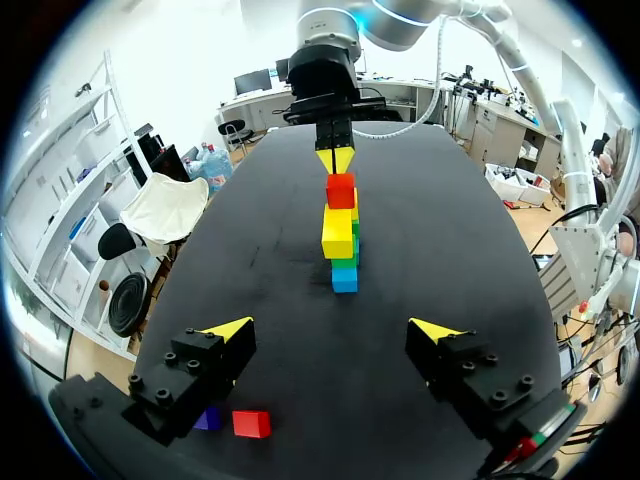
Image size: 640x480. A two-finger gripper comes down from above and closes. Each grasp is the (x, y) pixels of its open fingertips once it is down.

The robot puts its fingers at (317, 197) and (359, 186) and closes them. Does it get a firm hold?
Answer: Yes

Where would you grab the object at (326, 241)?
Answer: [[315, 207], [364, 202]]

